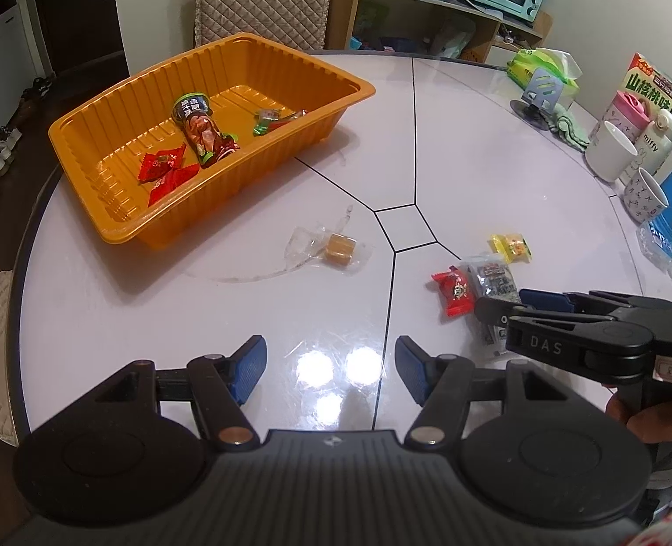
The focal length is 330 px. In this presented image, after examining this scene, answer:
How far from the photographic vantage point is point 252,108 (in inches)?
13.44

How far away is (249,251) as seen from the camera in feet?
0.825

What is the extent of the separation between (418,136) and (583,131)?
40.3 cm

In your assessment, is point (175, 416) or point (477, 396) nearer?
point (477, 396)

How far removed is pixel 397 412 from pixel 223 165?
0.205m

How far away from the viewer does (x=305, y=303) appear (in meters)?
0.237

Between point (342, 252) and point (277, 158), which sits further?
point (277, 158)

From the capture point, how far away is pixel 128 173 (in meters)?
0.270

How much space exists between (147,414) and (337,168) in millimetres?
288

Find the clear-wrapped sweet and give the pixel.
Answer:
(335, 248)

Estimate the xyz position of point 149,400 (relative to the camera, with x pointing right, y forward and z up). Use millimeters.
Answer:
(-46, 68, -32)

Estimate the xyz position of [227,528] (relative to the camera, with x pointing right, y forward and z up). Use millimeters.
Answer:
(-16, 37, -39)

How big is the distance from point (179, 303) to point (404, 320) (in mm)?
169

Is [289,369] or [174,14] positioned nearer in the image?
[289,369]

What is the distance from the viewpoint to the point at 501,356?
0.236 metres

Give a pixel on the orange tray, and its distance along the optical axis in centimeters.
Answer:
(121,230), 16.5 centimeters

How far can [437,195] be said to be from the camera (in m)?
0.314

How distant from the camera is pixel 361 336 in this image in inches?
9.10

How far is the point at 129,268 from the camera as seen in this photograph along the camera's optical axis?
0.744 feet
